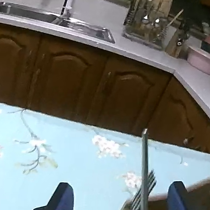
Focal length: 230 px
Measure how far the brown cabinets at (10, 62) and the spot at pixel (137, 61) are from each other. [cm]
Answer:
66.1
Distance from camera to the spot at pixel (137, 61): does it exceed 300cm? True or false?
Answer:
False
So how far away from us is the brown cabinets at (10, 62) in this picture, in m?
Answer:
1.127
